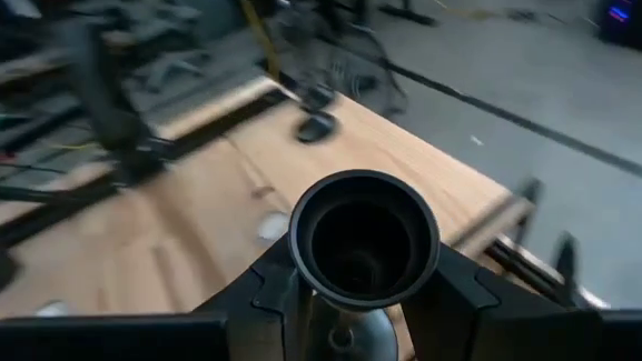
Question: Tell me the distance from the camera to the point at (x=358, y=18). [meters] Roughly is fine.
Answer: 3.3 metres.

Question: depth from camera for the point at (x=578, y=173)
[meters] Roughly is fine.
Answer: 1.6 metres.

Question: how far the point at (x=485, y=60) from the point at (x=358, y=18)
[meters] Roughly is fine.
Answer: 1.3 metres.

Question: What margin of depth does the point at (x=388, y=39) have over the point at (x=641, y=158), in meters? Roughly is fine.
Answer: 1.4 metres.

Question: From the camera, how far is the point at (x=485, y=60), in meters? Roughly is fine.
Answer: 2.5 metres.

